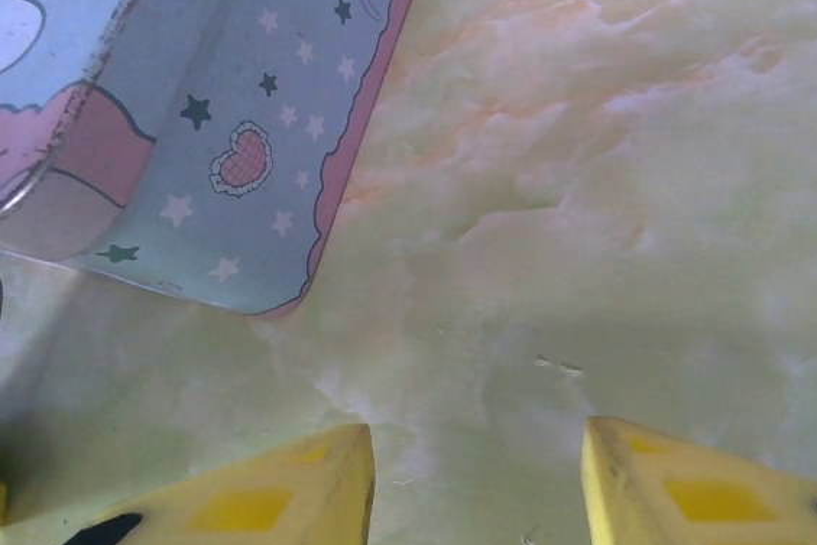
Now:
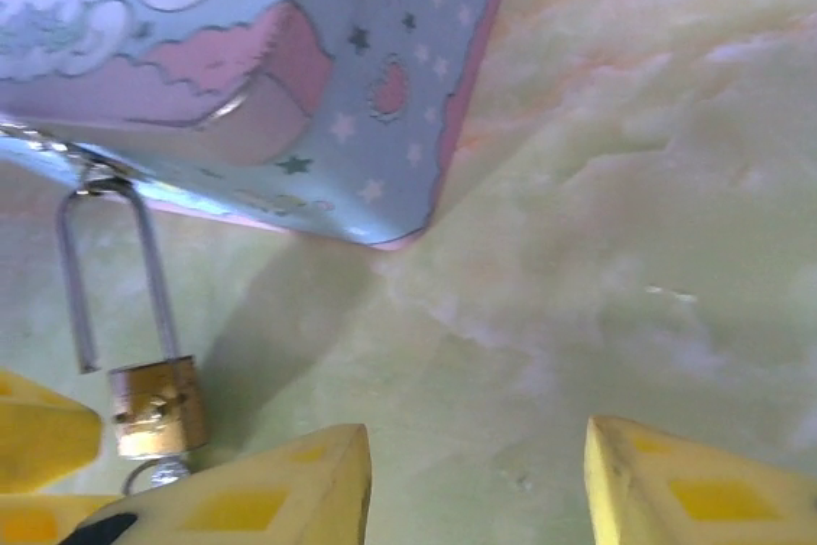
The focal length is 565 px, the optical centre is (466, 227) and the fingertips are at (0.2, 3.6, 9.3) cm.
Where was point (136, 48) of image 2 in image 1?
out of view
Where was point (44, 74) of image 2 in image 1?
out of view
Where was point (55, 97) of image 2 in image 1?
out of view
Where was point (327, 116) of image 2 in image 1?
[155, 200]
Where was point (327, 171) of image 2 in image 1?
[162, 256]
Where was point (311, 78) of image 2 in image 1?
[122, 166]
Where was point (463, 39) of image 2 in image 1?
[345, 93]
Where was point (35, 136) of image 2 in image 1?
out of view
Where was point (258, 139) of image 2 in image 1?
[55, 237]
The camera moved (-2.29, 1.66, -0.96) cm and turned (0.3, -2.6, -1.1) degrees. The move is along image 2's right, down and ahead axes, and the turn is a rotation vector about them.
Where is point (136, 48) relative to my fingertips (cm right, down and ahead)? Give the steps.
Same point in image 1: out of view, so can't triangulate
Estimated depth ≈ 11.5 cm
Right of the camera = (x - centre x) · depth / focal length = (136 - 466) · 11.5 / 565 = -6.7 cm
Down from the camera = (y - centre y) · depth / focal length = (48 - 227) · 11.5 / 565 = -3.6 cm
Offset = (right, down, depth) - fingertips = (-6.7, -3.6, 11.5) - (0.2, 3.6, 9.3) = (-6.9, -7.2, 2.2) cm
Between the fingers? no
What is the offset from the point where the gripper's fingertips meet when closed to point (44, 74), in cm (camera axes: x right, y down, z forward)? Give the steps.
Same point in image 1: out of view, so can't triangulate
Estimated depth ≈ 12.7 cm
Right of the camera = (x - centre x) · depth / focal length = (44 - 466) · 12.7 / 565 = -9.5 cm
Down from the camera = (y - centre y) · depth / focal length = (74 - 227) · 12.7 / 565 = -3.4 cm
Offset = (right, down, depth) - fingertips = (-9.5, -3.4, 12.7) - (0.2, 3.6, 9.3) = (-9.7, -7.0, 3.4) cm
Between the fingers? no
